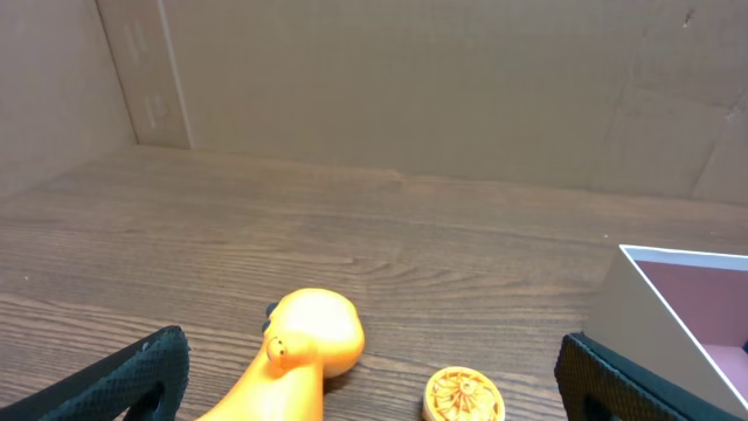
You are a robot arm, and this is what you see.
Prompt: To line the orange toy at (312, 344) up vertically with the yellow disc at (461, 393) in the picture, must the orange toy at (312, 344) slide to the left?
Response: no

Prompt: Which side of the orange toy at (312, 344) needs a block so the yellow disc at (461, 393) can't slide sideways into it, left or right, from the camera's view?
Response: right

